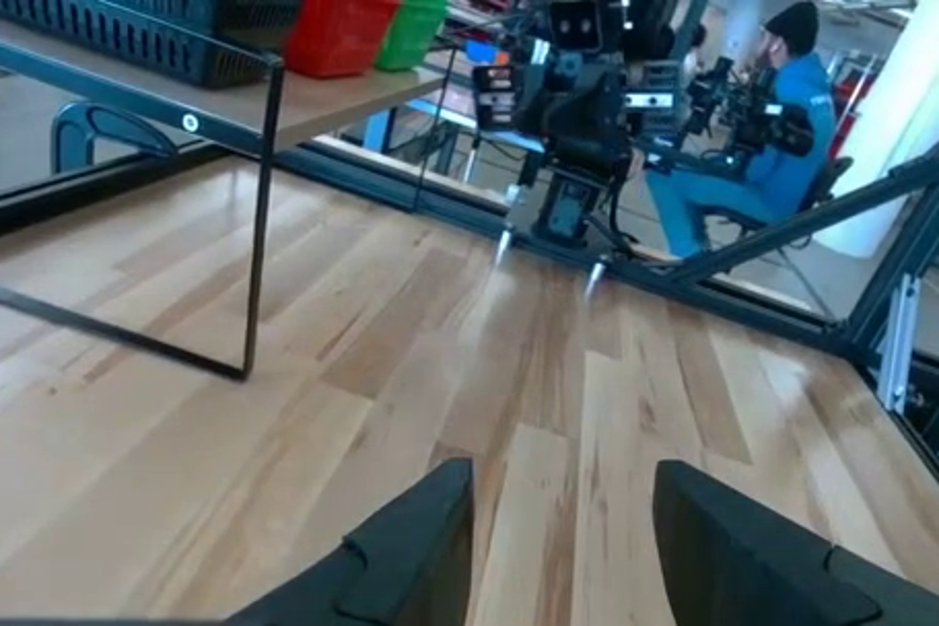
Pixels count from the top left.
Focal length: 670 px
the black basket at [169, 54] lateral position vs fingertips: Left: 176 millimeters
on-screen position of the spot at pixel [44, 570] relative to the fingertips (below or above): Below
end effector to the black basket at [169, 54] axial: 252 millimeters
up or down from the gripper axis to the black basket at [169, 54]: Up
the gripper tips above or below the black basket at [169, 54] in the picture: Below
